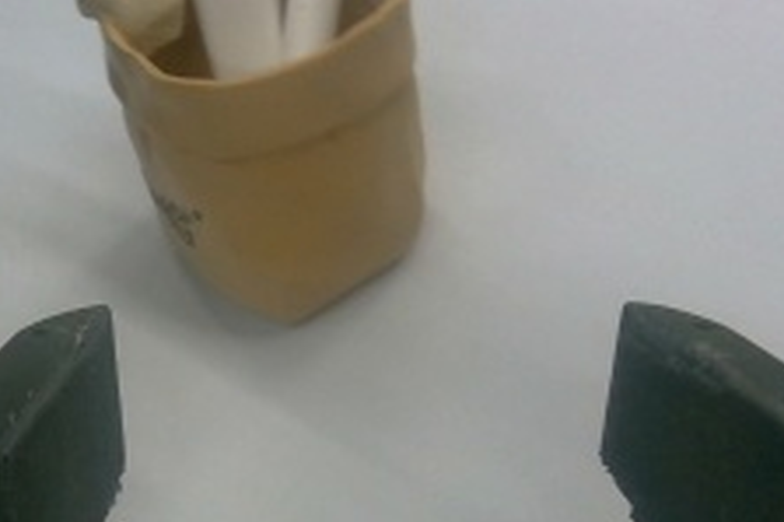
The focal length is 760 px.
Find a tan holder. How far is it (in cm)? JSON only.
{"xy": [278, 152], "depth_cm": 16.3}
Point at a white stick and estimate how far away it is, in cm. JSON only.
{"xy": [246, 50], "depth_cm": 18.3}
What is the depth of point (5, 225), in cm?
25.2
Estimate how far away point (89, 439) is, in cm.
9.1
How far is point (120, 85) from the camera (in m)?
0.171
